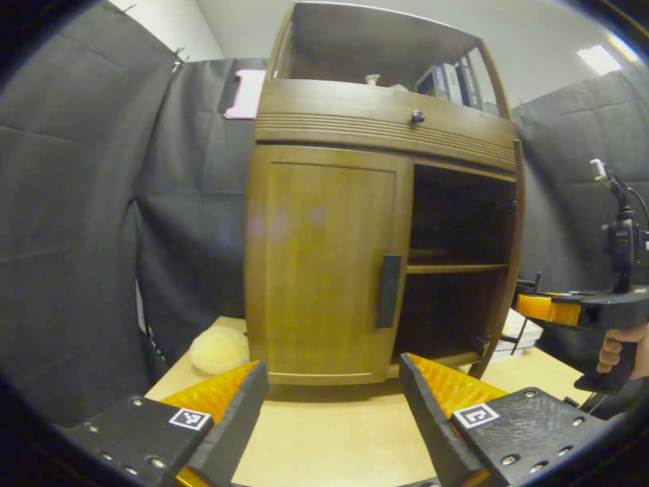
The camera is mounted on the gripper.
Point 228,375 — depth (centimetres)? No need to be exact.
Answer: 11 centimetres
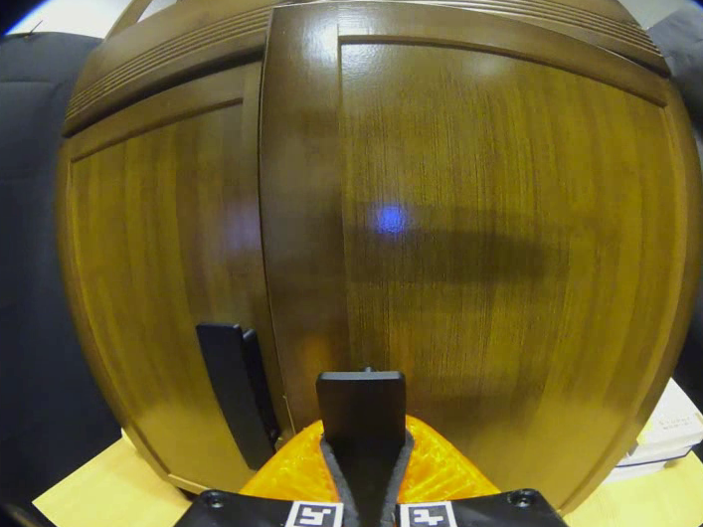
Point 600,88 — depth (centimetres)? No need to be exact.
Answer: 14 centimetres
